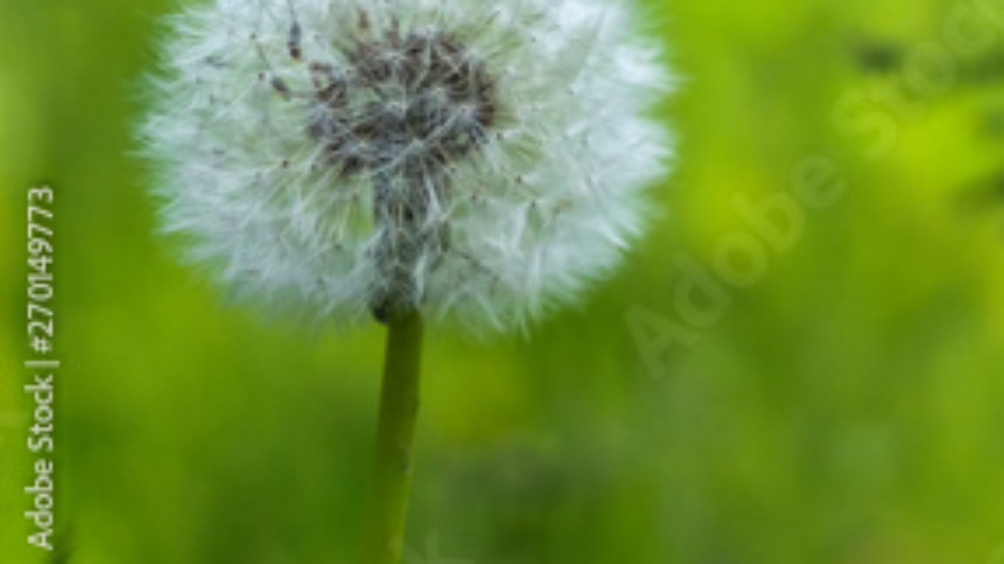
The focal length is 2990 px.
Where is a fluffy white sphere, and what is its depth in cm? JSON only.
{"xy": [411, 117], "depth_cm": 26.2}
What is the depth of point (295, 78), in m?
0.265
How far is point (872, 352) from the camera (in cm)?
34.1
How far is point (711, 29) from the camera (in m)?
0.345
